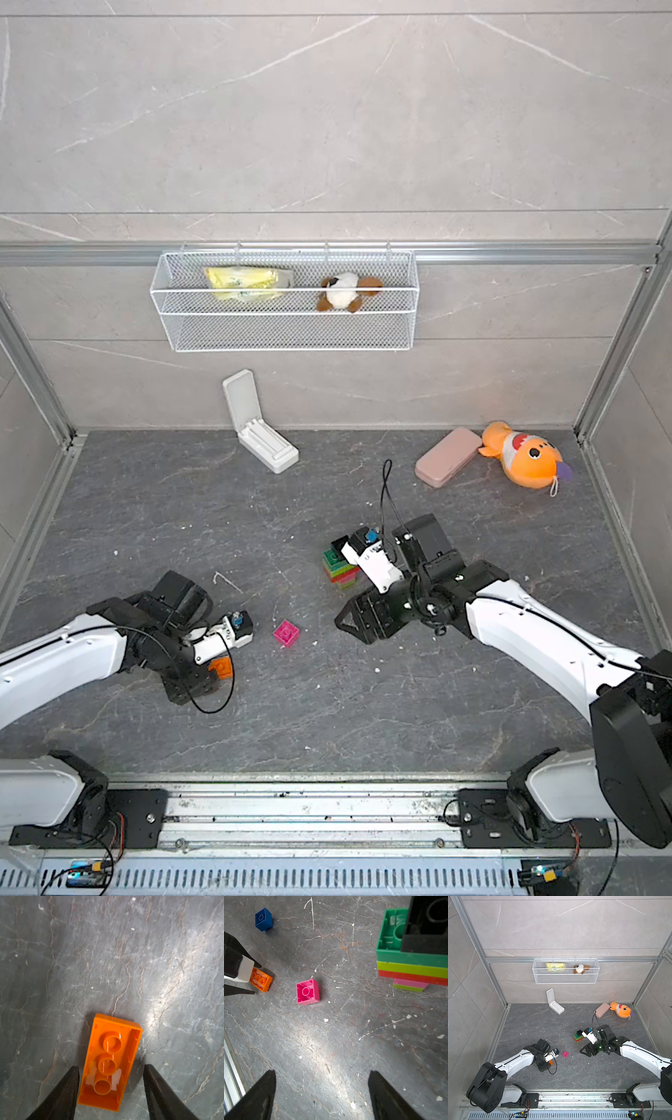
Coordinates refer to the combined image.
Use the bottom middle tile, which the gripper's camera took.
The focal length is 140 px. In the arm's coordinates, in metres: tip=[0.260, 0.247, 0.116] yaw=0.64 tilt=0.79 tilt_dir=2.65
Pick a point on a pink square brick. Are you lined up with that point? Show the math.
Pink square brick: pixel (307, 992)
Going straight down, the gripper lands at: (355, 1056)
Gap right in the picture: about -0.070 m
Gap up in the picture: about 0.090 m
Picture right, in the arm's axes = (cos(yaw), sin(yaw)) = (cos(0.64), sin(0.64)) = (0.802, 0.597)
Picture up, in the arm's axes = (-sin(yaw), cos(yaw)) = (-0.597, 0.802)
Move = gap right * picture right + gap up * picture up = -0.070 * (0.802, 0.597) + 0.090 * (-0.597, 0.802) = (-0.110, 0.030) m
Target = tip + move = (0.260, 0.247) + (-0.110, 0.030) = (0.150, 0.277) m
Distance to move = sqrt((-0.110)^2 + 0.030^2) = 0.114 m
Lined up (within 0.02 m)? 0.114 >= 0.02, so no
